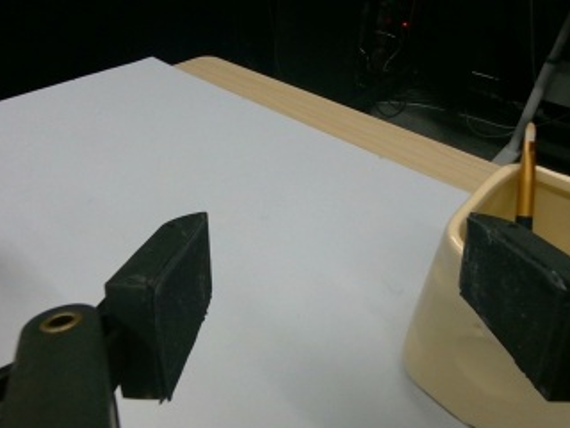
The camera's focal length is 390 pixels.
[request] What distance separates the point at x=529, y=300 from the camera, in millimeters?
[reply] ~72 mm
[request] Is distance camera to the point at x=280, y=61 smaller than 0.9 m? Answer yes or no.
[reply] no
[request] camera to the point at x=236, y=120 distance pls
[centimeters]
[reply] ~44.7 cm
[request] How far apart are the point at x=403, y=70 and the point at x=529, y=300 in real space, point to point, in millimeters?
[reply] ~2090 mm
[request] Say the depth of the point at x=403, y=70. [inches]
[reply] ~76.5 in
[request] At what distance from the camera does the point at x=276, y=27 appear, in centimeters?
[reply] ~152.5 cm
